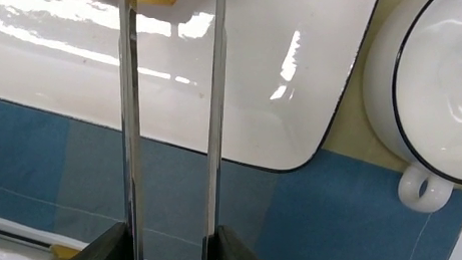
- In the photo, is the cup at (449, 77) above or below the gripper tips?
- Above
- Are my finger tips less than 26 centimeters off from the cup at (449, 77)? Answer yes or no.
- Yes
